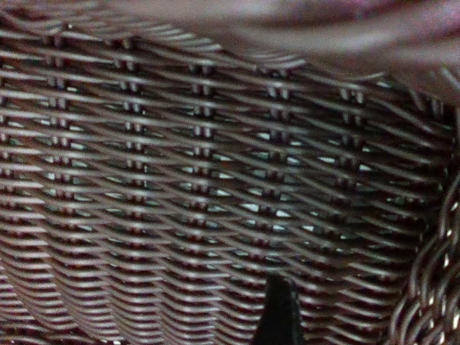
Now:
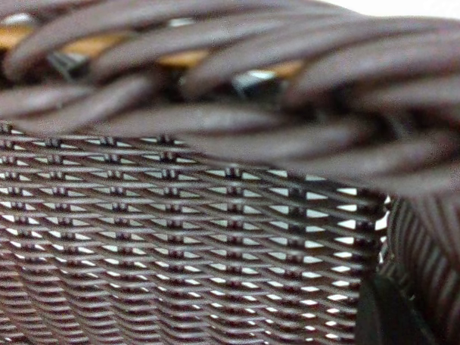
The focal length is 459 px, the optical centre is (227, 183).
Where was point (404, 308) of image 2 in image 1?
on the gripper
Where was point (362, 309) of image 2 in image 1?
on the gripper
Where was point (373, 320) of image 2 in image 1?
on the gripper
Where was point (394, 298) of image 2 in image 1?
on the gripper
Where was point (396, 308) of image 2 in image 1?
on the gripper
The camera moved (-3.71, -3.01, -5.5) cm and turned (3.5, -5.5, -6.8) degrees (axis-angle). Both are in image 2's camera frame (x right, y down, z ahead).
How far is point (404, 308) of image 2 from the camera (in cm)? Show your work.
Same point in image 1: it moves with the camera, so can't triangulate
Estimated depth ≈ 10.5 cm
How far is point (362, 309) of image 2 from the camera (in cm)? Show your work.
Same point in image 1: it moves with the camera, so can't triangulate
Estimated depth ≈ 11.8 cm
